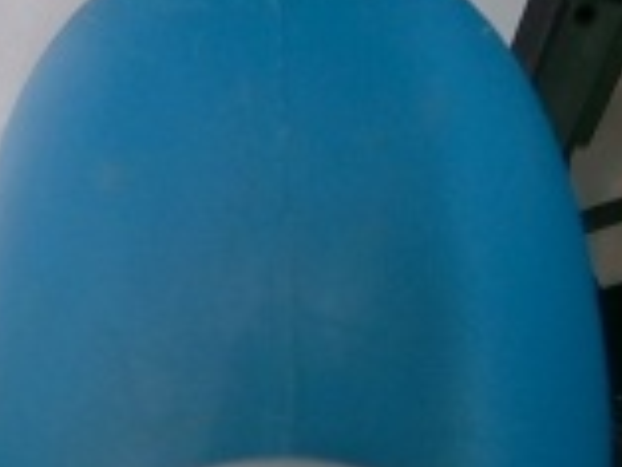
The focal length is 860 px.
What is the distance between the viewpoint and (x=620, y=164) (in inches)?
42.47

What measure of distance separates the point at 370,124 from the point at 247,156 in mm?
11

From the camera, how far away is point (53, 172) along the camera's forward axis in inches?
2.88

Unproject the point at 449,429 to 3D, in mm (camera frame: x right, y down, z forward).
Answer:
(11, 16, 70)

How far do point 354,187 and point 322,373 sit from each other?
1.6cm

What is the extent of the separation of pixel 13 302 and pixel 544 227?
0.151 ft

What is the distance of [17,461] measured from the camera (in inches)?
2.65

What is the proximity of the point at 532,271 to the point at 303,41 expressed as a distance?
0.028 meters

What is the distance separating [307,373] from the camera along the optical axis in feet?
0.224

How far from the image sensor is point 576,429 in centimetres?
7.7

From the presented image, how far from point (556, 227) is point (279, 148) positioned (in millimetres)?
26

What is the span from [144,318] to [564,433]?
0.120ft

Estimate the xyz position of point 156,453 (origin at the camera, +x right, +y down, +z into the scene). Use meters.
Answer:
(-0.012, 0.017, 0.066)

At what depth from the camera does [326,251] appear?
71mm

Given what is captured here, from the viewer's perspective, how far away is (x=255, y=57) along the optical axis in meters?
0.076

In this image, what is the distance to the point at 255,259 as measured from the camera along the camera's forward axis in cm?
7.0

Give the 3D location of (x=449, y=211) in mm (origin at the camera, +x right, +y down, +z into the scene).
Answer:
(11, -2, 75)

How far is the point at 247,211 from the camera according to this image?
0.232ft
